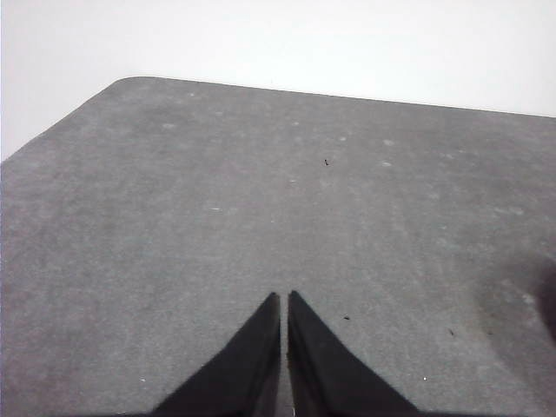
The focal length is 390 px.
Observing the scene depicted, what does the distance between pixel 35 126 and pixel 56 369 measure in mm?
647

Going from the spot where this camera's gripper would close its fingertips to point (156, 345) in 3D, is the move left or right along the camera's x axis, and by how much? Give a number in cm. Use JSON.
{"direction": "left", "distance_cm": 8.0}

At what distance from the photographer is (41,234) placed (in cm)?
32.5

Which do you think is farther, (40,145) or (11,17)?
(11,17)

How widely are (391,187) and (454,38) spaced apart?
1.246ft

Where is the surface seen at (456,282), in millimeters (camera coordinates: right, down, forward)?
(139, 60, 320)

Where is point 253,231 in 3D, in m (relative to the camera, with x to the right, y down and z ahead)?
(-0.028, 0.020, 0.353)

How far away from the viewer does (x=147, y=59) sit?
684 millimetres

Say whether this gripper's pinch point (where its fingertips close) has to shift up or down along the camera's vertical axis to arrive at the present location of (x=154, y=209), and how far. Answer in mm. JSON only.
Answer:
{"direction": "up", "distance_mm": 29}

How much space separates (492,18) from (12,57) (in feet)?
2.63

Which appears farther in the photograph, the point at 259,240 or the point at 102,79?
the point at 102,79

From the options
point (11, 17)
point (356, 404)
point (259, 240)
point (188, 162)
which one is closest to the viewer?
point (356, 404)

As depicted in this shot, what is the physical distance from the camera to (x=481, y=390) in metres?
0.24

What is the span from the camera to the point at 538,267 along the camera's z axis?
0.35 meters

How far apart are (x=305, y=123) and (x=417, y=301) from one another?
35.8 centimetres

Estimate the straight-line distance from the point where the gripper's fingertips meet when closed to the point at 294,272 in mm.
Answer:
191

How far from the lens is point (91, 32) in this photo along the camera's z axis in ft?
2.15

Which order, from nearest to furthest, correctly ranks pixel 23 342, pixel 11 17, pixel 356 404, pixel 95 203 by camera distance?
pixel 356 404
pixel 23 342
pixel 95 203
pixel 11 17

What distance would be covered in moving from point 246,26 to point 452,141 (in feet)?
1.24

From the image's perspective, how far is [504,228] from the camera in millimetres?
397

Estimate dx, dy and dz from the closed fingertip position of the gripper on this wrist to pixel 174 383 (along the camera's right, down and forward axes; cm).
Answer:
(-6.4, 7.0, 10.3)

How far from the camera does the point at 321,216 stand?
1.257 feet

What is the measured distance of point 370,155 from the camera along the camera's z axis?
51.5 cm

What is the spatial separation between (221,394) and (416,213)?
0.36 m

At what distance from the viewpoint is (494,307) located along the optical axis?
30.0cm

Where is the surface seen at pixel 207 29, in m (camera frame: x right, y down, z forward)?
(-0.129, -0.299, 0.662)
